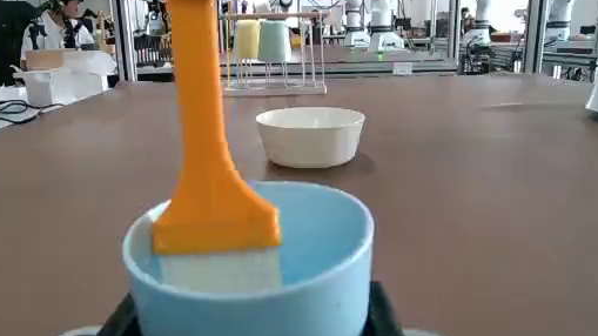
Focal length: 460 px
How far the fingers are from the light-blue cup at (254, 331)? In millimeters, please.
55 millimeters

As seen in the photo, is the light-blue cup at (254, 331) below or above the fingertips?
Below

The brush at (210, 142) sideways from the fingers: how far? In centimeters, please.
Left by 1.1 centimeters

